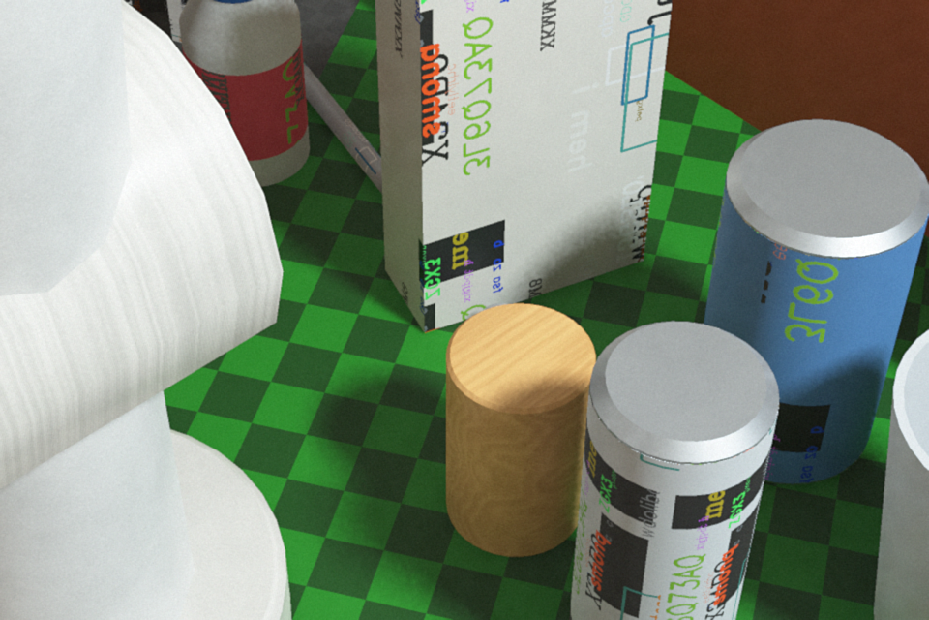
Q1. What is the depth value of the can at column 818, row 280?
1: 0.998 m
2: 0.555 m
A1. 2: 0.555 m

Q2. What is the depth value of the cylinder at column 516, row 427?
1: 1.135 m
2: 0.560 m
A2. 2: 0.560 m

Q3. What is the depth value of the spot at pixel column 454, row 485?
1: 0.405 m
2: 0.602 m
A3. 2: 0.602 m

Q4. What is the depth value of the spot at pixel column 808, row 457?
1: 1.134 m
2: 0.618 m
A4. 2: 0.618 m

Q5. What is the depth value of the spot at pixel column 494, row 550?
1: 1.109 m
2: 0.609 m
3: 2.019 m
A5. 2: 0.609 m

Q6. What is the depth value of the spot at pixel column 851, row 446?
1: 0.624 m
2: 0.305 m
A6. 1: 0.624 m

